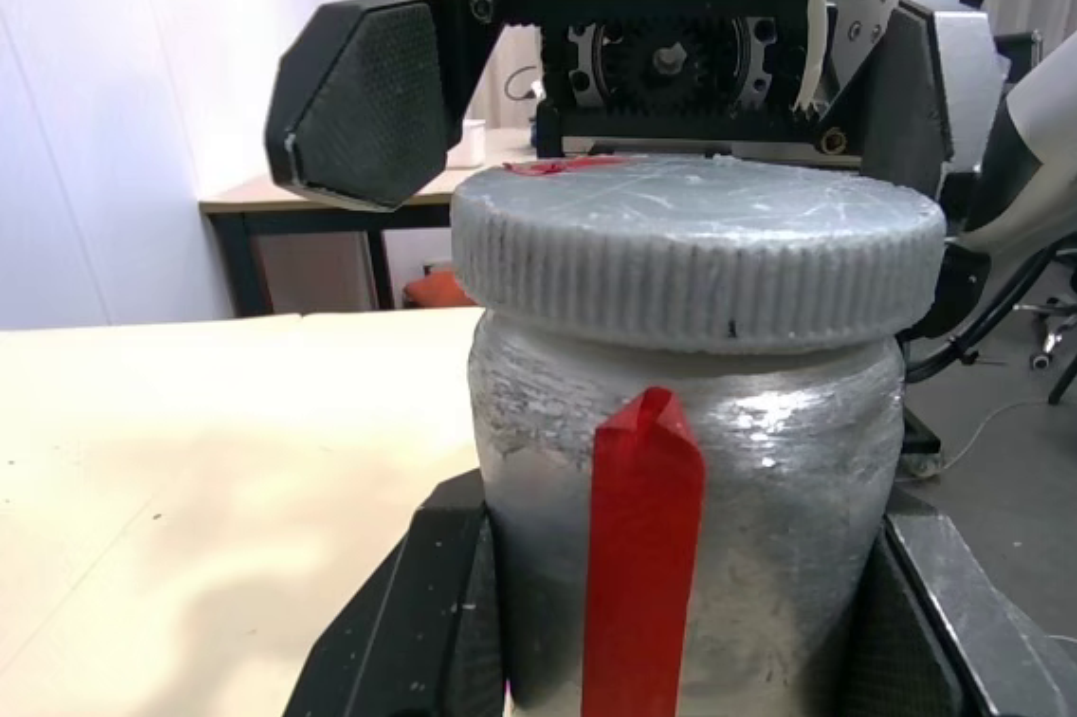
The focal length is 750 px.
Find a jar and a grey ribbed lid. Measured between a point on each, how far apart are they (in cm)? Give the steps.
Jar: pixel (748, 287), depth ≈ 5.8 cm
Grey ribbed lid: pixel (675, 253), depth ≈ 5.7 cm
Offset across the image ≈ 0.6 cm
Depth offset = 5.8 - 5.7 = 0.1 cm
Straight-line distance = √(offset across the image² + depth offset²) = √(0.6² + 0.1²) = 0.6 cm
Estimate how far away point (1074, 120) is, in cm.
26.4
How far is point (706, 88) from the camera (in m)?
0.14
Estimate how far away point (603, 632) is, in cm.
6.9
